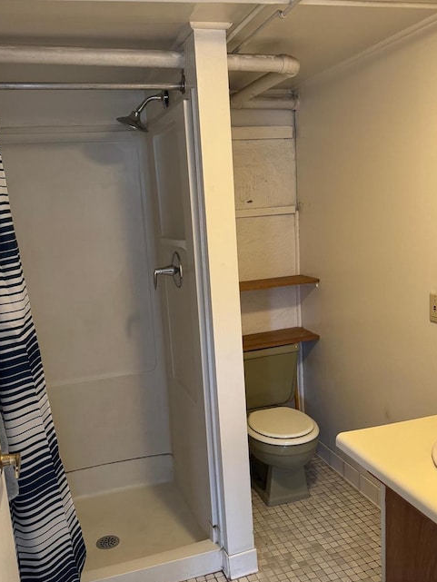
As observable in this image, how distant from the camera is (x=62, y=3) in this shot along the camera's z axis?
163cm

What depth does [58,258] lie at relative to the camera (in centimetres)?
268

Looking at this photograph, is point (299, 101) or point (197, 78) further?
point (299, 101)

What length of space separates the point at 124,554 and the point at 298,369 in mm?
1460

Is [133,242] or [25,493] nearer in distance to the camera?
[25,493]

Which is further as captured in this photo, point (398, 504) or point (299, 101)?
point (299, 101)

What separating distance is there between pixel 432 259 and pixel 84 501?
6.96 feet

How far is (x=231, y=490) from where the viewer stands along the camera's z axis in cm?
215

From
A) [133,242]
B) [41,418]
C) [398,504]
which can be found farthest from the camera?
[133,242]

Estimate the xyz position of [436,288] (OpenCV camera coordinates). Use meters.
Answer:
(0.86, -0.01, 2.11)

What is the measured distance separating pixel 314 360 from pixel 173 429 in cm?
91

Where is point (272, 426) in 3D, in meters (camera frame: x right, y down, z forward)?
(0.27, 0.68, 2.66)

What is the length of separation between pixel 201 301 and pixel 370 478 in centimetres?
134

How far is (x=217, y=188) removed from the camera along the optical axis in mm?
1978

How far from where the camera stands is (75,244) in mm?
2696

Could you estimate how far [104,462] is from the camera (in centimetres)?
288

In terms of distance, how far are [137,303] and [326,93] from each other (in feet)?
4.76

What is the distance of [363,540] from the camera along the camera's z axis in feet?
7.78

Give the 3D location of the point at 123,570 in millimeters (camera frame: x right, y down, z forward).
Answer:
(-385, 1130, 2112)

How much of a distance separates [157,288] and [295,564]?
4.86ft

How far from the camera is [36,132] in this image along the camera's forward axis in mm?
2550

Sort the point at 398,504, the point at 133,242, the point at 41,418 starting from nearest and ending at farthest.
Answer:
1. the point at 398,504
2. the point at 41,418
3. the point at 133,242

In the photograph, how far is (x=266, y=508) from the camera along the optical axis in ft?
8.86
